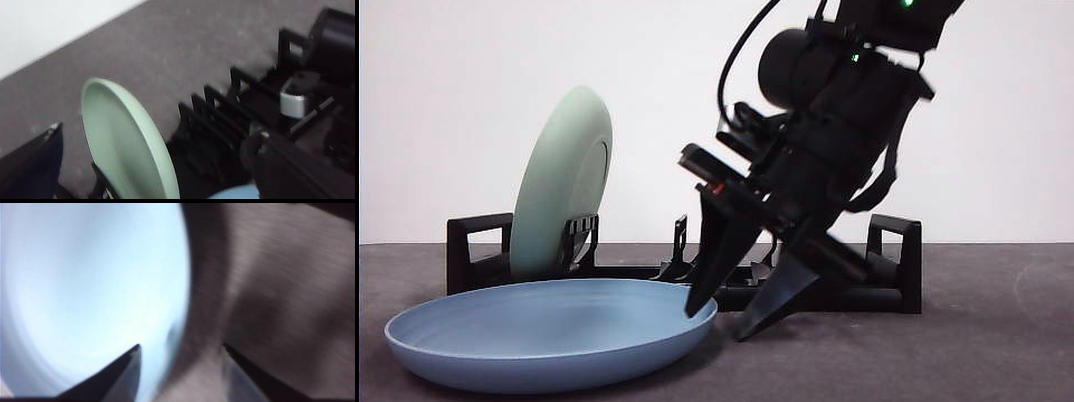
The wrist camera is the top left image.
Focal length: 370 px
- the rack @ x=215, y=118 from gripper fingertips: 14.7 inches.
